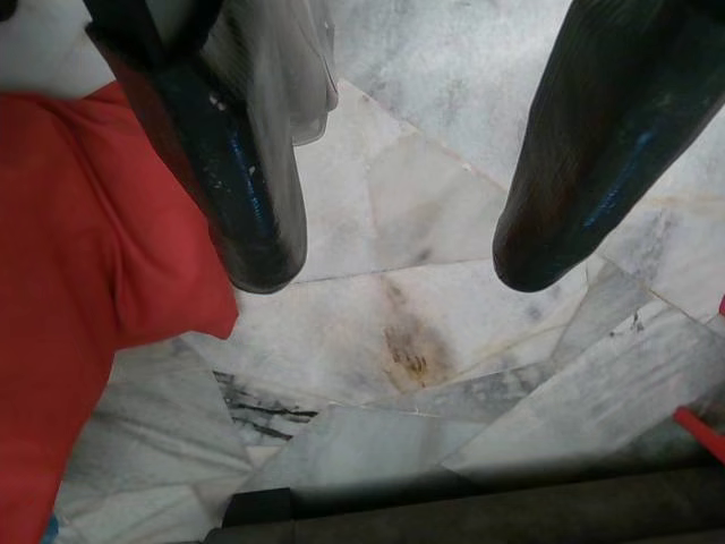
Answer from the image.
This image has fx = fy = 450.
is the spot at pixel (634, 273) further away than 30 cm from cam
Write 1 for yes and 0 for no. 1
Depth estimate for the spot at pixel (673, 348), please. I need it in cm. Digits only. 80.3
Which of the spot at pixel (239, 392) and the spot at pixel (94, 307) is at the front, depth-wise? spot at pixel (94, 307)
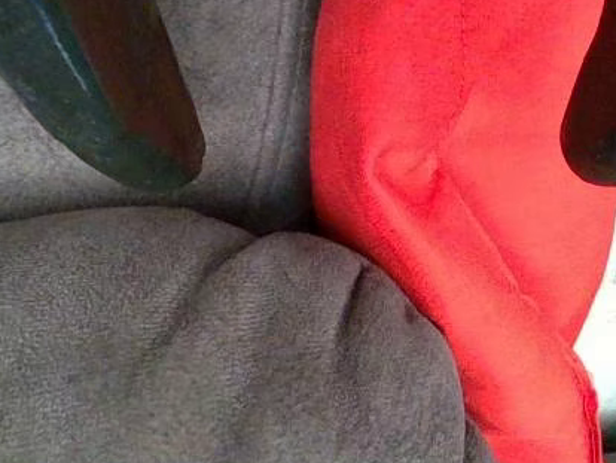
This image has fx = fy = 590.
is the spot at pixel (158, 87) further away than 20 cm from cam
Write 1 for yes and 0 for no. 0
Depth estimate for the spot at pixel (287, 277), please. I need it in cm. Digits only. 12.9
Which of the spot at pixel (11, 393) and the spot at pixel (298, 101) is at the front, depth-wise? spot at pixel (11, 393)
